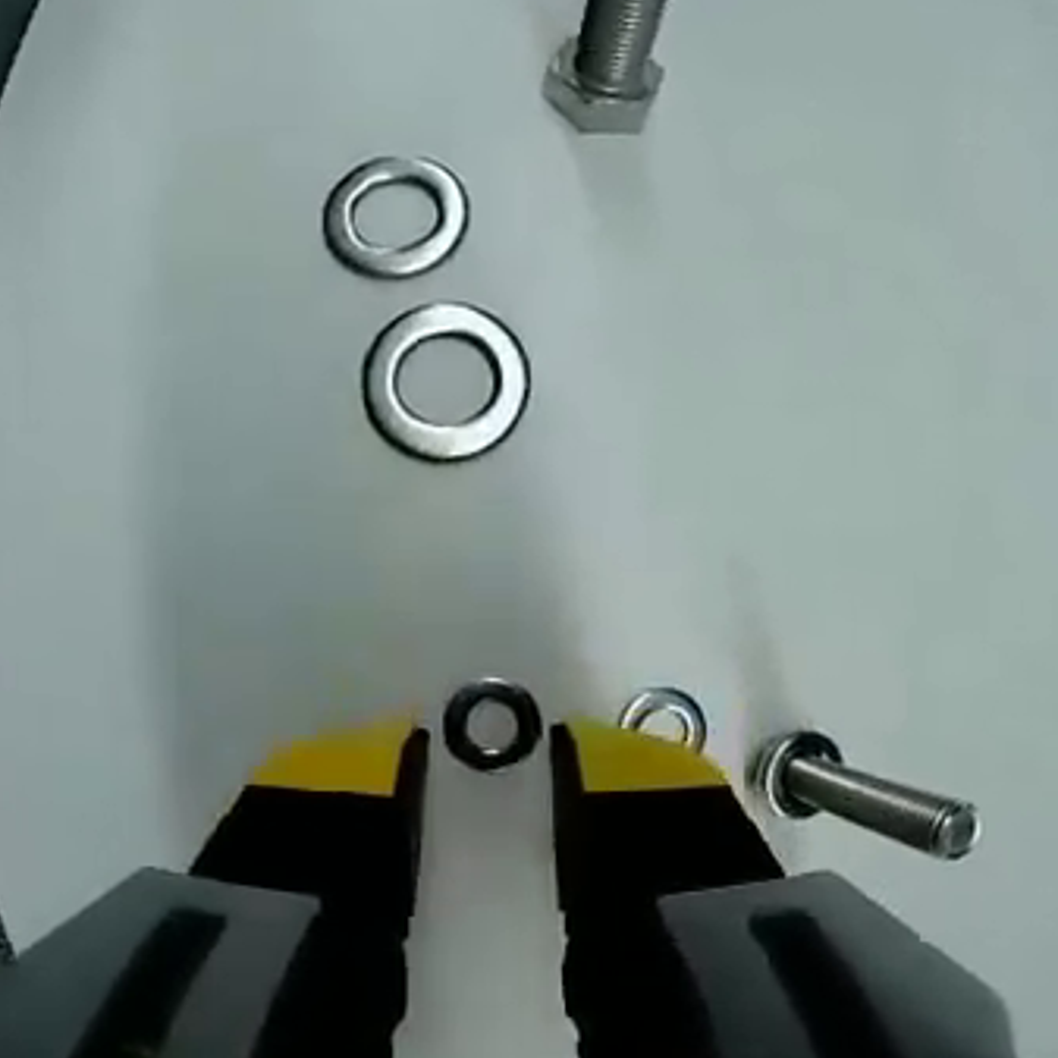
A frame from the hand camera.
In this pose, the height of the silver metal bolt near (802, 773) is 2.4 inches.
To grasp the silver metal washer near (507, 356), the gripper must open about 1.4 inches.
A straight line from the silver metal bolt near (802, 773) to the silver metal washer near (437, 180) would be 6.3 inches long.
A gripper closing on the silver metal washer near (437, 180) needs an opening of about 1.4 inches.
